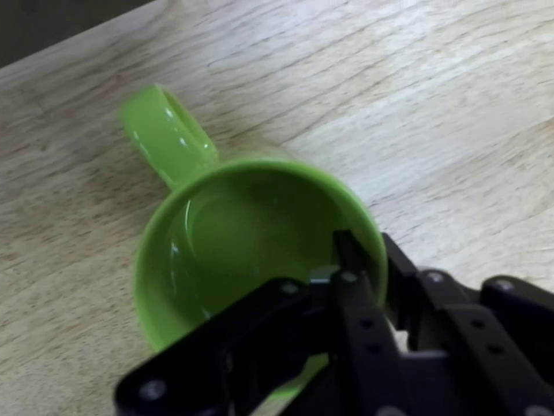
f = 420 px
<question>I'm trying to tell which is farther from the camera, the point at (506,152) or the point at (511,279).</question>
<answer>the point at (506,152)</answer>
<question>How far into the scene is the point at (422,252), counting from the camera?</question>
<answer>0.248 m</answer>
<question>What's the distance to the point at (468,279) from the camera position?</question>
<answer>0.256 m</answer>
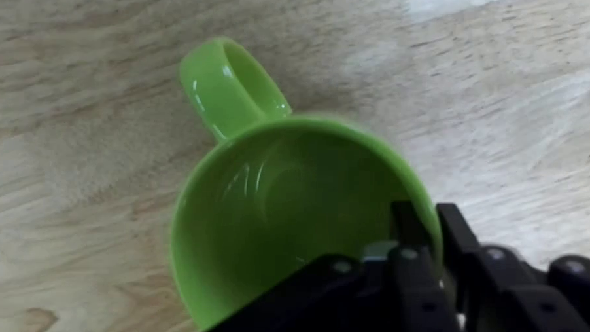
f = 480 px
<question>How far into the scene is the point at (284,92), counting from the camera?</question>
<answer>0.279 m</answer>
<question>What's the distance to the point at (128,262) from the camera position?</question>
<answer>0.295 m</answer>
